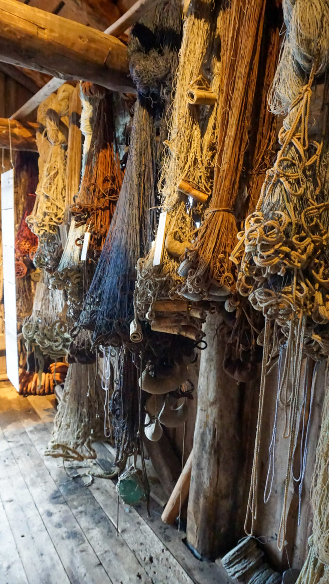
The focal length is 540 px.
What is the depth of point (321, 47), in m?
1.429
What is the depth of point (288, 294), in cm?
143.6
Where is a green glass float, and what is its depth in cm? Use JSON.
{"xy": [131, 486], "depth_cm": 244.6}
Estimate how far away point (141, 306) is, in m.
1.795
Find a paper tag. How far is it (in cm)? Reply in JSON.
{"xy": [160, 239], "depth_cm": 174.8}
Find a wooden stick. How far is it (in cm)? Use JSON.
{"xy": [176, 494], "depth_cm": 247.2}
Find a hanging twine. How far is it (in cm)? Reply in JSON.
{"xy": [79, 416], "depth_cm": 288.5}
